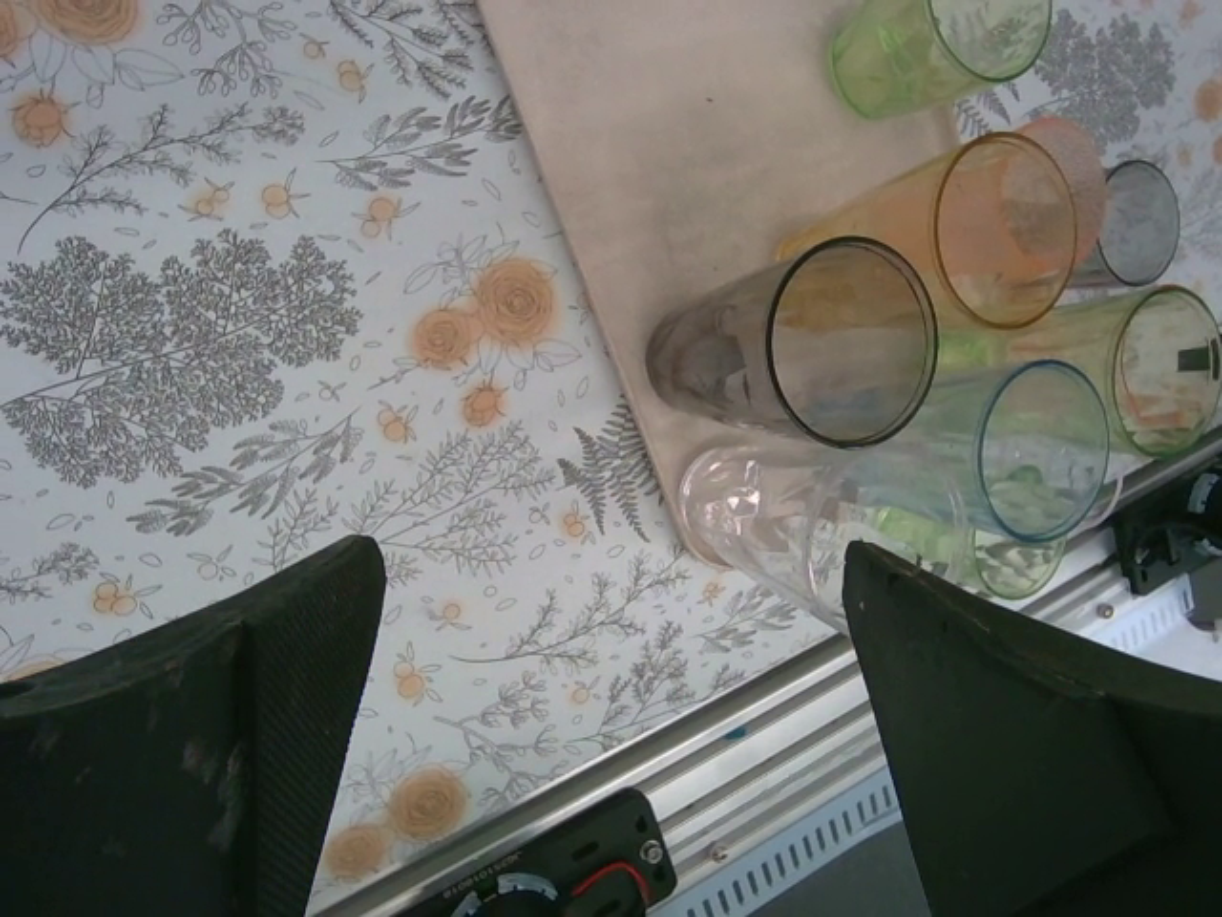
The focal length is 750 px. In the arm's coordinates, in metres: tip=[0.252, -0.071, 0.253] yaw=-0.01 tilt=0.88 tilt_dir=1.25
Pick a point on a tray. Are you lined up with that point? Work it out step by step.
Tray: pixel (650, 172)
Spot straight below the gripper: (445, 474)
Gap right in the picture: about 0.109 m
Gap up in the picture: about 0.162 m
Picture right, in the arm's axes = (cos(yaw), sin(yaw)) = (cos(-0.01), sin(-0.01)) = (1.000, -0.010)
Picture up, in the arm's axes = (-sin(yaw), cos(yaw)) = (0.010, 1.000)
Move = gap right * picture right + gap up * picture up = 0.109 * (1.000, -0.010) + 0.162 * (0.010, 1.000) = (0.111, 0.161) m
Target = tip + move = (0.252, -0.071) + (0.111, 0.161) = (0.363, 0.090) m
Distance to move = sqrt(0.111^2 + 0.161^2) = 0.196 m
Lined up (within 0.02 m)? 0.196 >= 0.02, so no
